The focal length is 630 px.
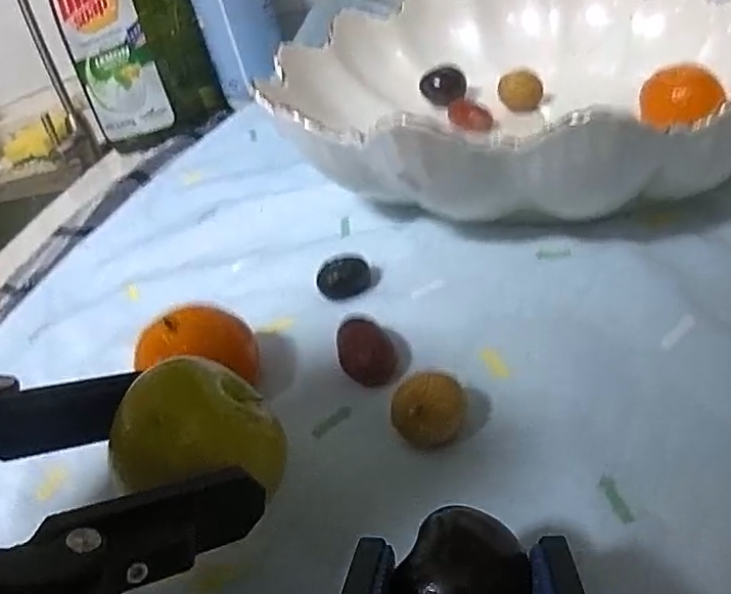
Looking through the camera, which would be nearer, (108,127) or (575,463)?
(575,463)

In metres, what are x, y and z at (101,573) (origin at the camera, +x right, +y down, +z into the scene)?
(-0.049, 0.047, 0.099)

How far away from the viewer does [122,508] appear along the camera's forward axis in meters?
0.115

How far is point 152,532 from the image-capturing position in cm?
11.6

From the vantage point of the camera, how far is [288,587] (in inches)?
6.23

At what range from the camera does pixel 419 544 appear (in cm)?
11.4

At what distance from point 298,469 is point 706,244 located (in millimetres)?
176

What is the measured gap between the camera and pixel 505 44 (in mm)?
396

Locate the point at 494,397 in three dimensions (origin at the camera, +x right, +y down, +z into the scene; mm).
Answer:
(40, 31, 192)

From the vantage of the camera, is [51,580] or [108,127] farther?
[108,127]

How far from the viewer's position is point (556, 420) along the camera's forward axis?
0.581ft

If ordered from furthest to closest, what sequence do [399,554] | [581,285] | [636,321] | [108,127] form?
1. [108,127]
2. [581,285]
3. [636,321]
4. [399,554]

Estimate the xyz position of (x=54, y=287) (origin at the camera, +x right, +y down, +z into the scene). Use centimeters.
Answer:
(-18.3, -1.1, 33.9)

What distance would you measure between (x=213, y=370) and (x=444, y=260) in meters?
0.125

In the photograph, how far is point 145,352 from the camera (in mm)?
211

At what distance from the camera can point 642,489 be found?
15.0cm

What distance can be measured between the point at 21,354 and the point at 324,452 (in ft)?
0.644

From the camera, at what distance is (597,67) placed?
0.365 meters

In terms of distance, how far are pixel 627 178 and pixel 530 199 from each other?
3.7cm

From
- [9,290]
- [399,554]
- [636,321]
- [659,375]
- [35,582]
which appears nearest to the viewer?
[35,582]

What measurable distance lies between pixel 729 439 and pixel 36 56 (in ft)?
2.539

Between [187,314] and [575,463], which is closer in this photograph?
[575,463]

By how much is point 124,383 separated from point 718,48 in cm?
34.4
